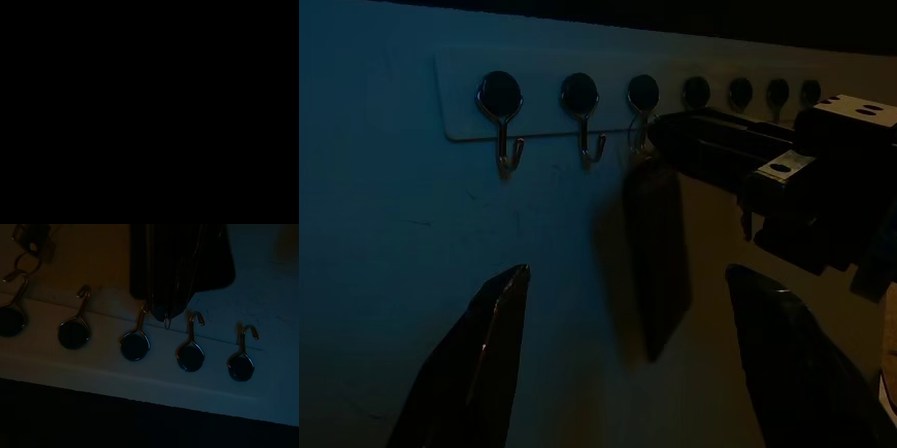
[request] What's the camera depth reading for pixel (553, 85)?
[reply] about 0.211 m
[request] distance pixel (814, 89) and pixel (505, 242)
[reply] about 0.289 m
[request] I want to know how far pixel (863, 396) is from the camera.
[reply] about 0.066 m
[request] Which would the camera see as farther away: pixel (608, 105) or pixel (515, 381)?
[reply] pixel (608, 105)
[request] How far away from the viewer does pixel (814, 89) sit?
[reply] about 0.339 m
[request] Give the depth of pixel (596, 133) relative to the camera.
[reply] about 0.230 m
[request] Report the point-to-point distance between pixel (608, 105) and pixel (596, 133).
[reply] about 0.018 m
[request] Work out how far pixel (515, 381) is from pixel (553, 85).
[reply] about 0.159 m
